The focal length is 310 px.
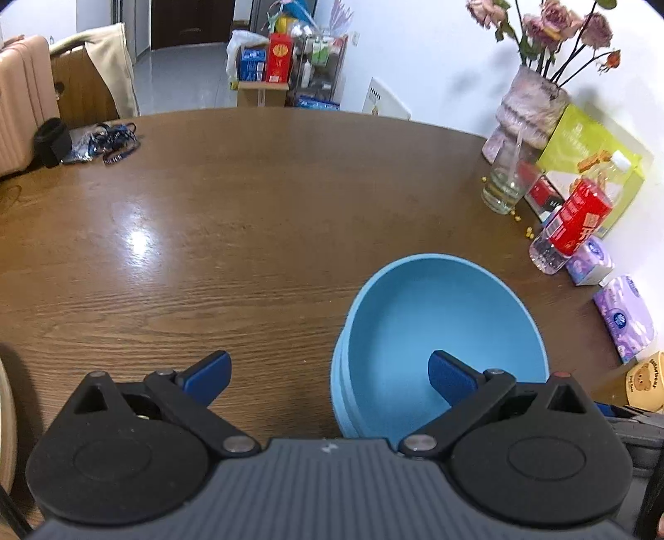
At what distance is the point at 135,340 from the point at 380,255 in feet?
0.895

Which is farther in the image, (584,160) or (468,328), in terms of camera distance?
(584,160)

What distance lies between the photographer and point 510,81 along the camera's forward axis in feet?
1.921

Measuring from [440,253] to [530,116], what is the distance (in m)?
0.390

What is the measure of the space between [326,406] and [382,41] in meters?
1.544

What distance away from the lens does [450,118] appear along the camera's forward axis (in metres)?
0.849

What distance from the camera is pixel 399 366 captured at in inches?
8.68

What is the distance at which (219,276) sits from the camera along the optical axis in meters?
0.294

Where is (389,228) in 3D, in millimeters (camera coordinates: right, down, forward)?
(74, -61, 384)

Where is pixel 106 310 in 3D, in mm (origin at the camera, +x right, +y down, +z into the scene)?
(-219, 32, 243)

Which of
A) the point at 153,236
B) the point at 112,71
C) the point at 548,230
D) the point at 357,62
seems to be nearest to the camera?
the point at 153,236

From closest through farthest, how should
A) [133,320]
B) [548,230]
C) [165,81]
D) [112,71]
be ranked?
[133,320]
[548,230]
[112,71]
[165,81]

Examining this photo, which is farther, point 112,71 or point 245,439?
point 112,71

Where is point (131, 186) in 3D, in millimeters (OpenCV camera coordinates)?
(-270, -123, 345)

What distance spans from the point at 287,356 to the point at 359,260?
0.451ft

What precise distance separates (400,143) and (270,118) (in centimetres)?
24.6

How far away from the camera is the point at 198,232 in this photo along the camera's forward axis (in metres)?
0.321

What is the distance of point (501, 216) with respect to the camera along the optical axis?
47.0 cm

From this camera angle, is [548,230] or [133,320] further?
[548,230]

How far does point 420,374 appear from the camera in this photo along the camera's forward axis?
22.2 cm

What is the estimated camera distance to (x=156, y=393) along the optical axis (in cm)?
7.6

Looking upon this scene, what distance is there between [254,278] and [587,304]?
0.522 meters

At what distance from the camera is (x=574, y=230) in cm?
33.5
